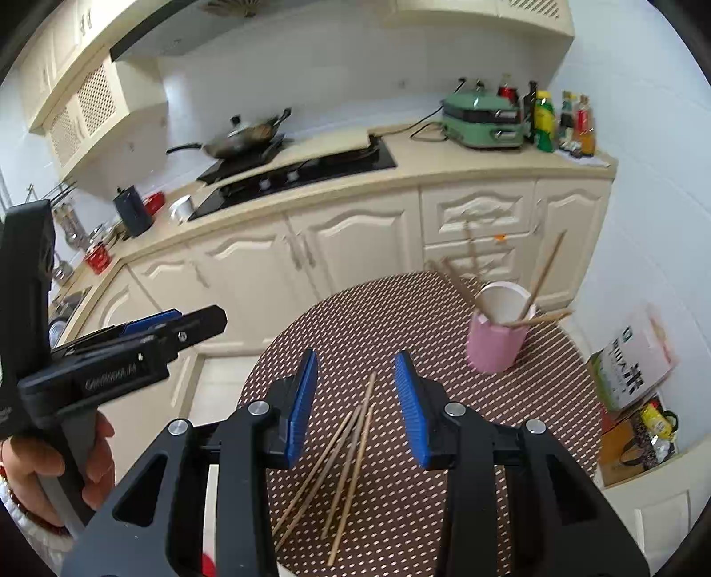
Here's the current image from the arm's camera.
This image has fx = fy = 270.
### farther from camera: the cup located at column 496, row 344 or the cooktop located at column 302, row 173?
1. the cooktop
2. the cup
1. the cooktop

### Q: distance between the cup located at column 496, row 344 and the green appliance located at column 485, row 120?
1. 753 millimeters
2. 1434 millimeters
1. 753 millimeters

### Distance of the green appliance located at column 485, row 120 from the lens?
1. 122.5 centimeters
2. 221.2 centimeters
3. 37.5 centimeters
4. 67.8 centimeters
4. 67.8 centimeters

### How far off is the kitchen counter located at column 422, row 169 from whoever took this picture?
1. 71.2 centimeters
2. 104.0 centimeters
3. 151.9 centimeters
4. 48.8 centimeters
1. 71.2 centimeters

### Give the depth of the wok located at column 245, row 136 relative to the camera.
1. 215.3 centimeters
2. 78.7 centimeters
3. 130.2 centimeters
2. 78.7 centimeters

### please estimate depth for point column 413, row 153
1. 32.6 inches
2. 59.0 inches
1. 32.6 inches

